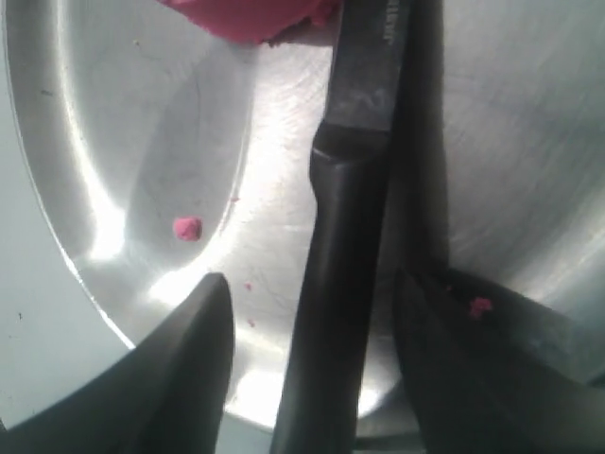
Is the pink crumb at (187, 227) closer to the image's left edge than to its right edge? yes
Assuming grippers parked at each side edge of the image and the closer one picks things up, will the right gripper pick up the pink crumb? no
